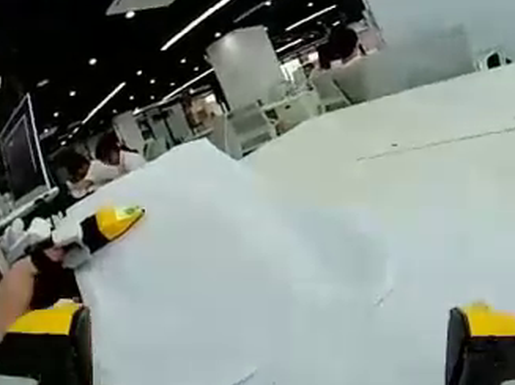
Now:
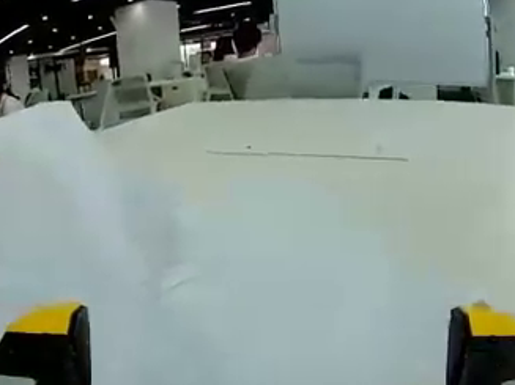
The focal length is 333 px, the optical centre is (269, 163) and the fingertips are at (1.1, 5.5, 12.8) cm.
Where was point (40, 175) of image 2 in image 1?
[199, 217]
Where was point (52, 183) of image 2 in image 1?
[216, 222]
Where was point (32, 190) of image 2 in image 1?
[195, 234]
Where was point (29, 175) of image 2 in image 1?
[184, 219]
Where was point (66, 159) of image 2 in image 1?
[220, 195]
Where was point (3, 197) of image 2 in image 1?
[160, 246]
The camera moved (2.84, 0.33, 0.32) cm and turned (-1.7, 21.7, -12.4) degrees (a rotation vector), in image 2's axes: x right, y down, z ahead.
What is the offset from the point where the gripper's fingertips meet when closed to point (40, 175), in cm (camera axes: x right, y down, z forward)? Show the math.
In image 1: (199, 217)
Lens distortion: too large to triangulate
Estimated depth ≈ 24.9 cm
Right of the camera ≈ -20.7 cm
Down from the camera ≈ 1.1 cm
Offset = (right, down, depth) − fingertips = (-20.7, 1.1, 24.9) − (1.1, 5.5, 12.8) = (-21.8, -4.4, 12.1) cm
Between the fingers? no
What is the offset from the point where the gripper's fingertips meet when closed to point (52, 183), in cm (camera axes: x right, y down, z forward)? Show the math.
In image 1: (216, 222)
Lens distortion: too large to triangulate
Estimated depth ≈ 24.7 cm
Right of the camera ≈ -19.0 cm
Down from the camera ≈ 1.8 cm
Offset = (right, down, depth) − fingertips = (-19.0, 1.8, 24.7) − (1.1, 5.5, 12.8) = (-20.1, -3.7, 11.9) cm
Between the fingers? no
